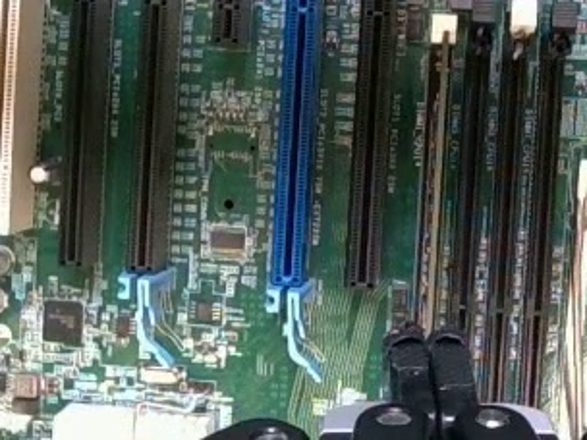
what depth is point (418, 168) at
Options: 6.8 cm | 14.4 cm | 9.9 cm | 21.0 cm
Answer: 21.0 cm
what depth is point (35, 165) at
Options: 47.8 cm | 70.3 cm | 22.1 cm | 32.5 cm
Answer: 22.1 cm
what depth is point (265, 128) at
Options: 21.7 cm | 12.7 cm
Answer: 21.7 cm
what depth is point (367, 95) at
Options: 20.3 cm | 11.6 cm
Answer: 20.3 cm
what depth is point (271, 342) at
Options: 61.0 cm | 36.9 cm | 22.3 cm | 13.5 cm
Answer: 22.3 cm
what depth is point (126, 85) at
Options: 22.1 cm | 15.2 cm
Answer: 22.1 cm
What's the depth of point (223, 213) in this frame?
Options: 22.1 cm | 44.4 cm
Answer: 22.1 cm
How far does point (223, 213) sit from point (271, 342)?
Options: 27.8 cm | 14.5 cm | 7.6 cm | 3.9 cm
Answer: 3.9 cm
